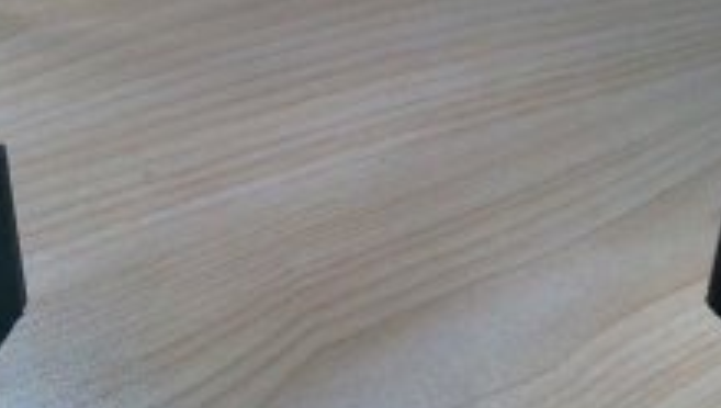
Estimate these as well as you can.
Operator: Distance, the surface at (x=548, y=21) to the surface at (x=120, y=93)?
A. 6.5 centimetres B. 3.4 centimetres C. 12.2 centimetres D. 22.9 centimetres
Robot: C
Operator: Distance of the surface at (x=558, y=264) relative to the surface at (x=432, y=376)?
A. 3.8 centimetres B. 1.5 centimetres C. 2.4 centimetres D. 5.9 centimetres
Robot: A
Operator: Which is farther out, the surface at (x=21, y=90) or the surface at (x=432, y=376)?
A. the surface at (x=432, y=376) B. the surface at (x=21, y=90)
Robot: B
